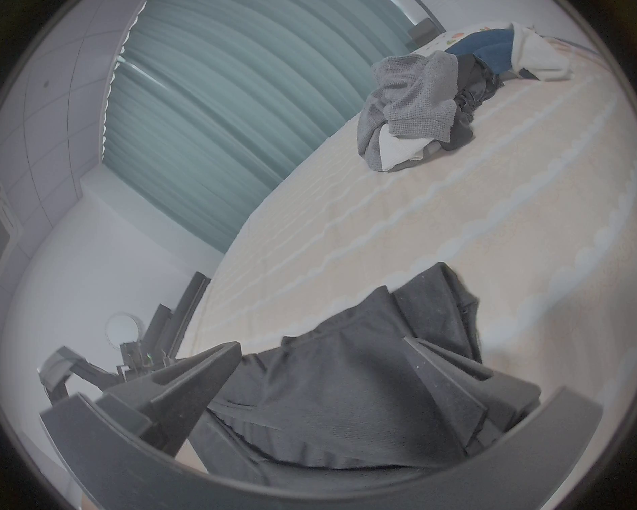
Who is nearer to the camera, the spot at pixel [372, 387] or the spot at pixel [184, 188]?
A. the spot at pixel [372, 387]
B. the spot at pixel [184, 188]
Answer: A
Find the distance between the spot at pixel [358, 112] and the camera.
A. 195.3cm
B. 361.4cm
C. 105.5cm
D. 57.0cm
Answer: C
Estimate the distance from the camera to the spot at pixel [363, 169].
A. 158.7cm
B. 95.0cm
C. 34.0cm
D. 56.8cm
Answer: C
